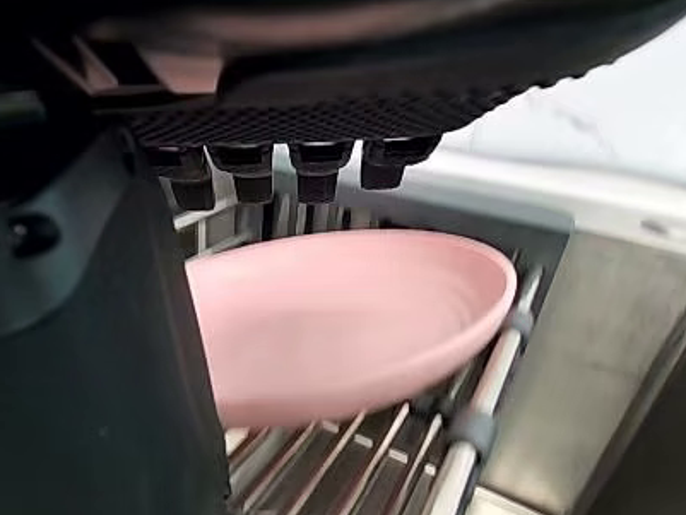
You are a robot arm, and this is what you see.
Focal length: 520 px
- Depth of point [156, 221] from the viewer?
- 61 mm.
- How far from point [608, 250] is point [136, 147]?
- 290 mm.
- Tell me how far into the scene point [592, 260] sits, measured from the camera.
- 303 mm.
